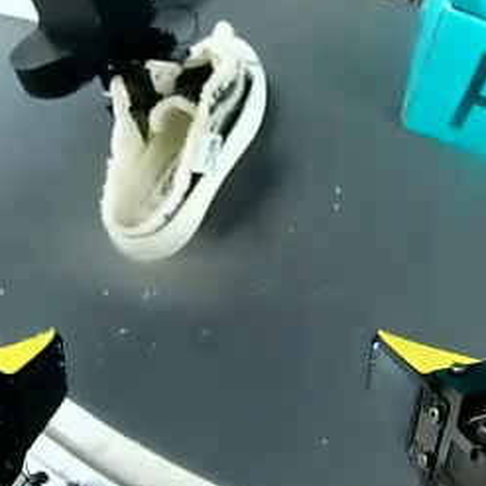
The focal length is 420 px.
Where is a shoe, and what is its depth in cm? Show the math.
Pixel: (154, 182)
Endpoints: (110, 98), (229, 171)
Apparent size = √((229 − 110)² + (171 − 98)²) = 140 px
True size ≈ 11.9 cm
Depth = focal length × true size / apparent size = 420 × 11.9 / 140 = 35.7 cm
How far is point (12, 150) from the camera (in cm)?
42.5
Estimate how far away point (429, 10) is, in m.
0.39
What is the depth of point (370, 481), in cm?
23.8
